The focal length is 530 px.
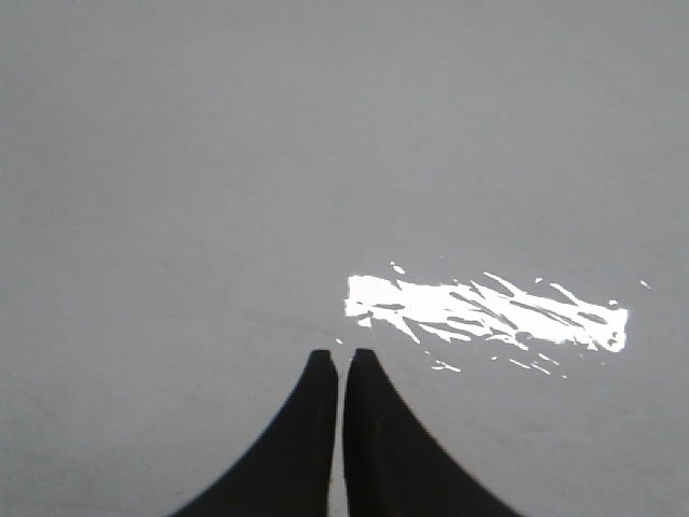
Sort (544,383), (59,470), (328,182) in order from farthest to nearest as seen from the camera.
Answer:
(328,182)
(544,383)
(59,470)

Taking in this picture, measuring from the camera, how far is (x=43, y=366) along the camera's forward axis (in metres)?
0.192

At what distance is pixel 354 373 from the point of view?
100mm

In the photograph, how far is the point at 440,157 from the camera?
26.4 cm

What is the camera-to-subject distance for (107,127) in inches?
9.63

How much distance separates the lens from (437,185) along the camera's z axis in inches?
10.09

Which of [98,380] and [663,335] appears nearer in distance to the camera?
[98,380]

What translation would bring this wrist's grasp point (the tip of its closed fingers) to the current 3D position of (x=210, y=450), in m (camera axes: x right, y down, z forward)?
(-0.047, 0.042, 0.072)

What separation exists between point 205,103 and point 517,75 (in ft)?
0.548

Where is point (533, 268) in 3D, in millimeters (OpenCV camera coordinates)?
(85, 14, 242)

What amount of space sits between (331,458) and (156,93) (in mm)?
226

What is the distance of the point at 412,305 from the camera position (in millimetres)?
225

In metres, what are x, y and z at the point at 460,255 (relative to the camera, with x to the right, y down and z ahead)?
(0.052, 0.008, 0.239)

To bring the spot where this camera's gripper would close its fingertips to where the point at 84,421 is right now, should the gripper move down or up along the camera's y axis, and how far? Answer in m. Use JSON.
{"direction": "down", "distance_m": 0.031}

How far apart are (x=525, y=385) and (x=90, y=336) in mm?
170

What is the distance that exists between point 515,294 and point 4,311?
0.204m

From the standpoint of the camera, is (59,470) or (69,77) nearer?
(59,470)

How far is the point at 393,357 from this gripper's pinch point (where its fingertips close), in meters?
0.100

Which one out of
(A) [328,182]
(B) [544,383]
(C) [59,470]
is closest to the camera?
(C) [59,470]

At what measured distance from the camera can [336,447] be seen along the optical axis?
90mm

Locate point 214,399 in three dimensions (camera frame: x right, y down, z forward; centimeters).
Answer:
(-4.8, 5.9, 19.6)

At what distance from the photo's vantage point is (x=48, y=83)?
25.0 centimetres

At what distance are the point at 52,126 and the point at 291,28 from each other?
126mm

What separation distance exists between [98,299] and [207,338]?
45 mm

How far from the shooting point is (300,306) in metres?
0.217

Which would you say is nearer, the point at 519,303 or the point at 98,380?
the point at 98,380

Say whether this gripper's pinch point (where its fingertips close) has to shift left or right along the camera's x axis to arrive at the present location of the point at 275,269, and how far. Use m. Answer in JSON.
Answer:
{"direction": "left", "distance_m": 0.029}
